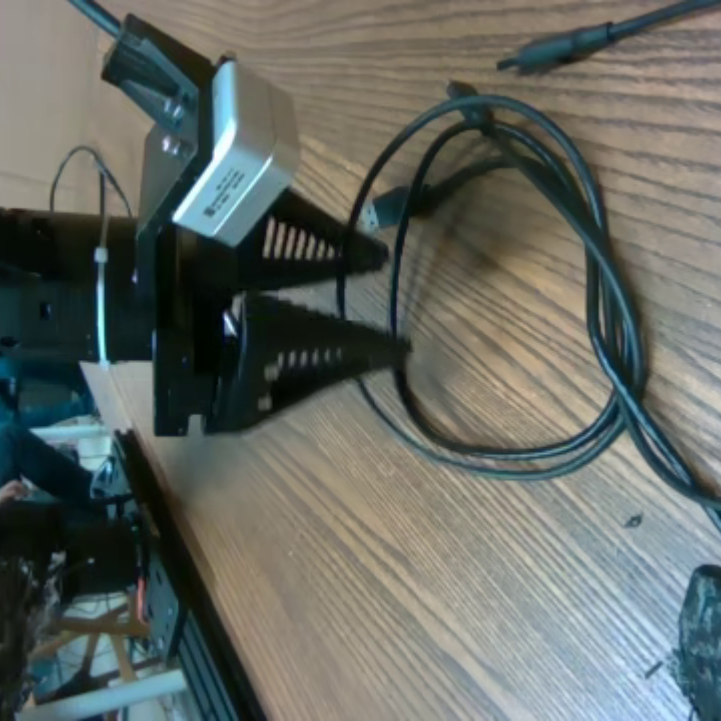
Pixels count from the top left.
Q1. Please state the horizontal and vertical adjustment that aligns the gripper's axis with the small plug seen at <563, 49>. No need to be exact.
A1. 0.08 m right and 0.08 m up

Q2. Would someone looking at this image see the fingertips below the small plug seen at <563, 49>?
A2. yes

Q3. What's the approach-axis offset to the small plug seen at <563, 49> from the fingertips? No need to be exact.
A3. 0.21 m

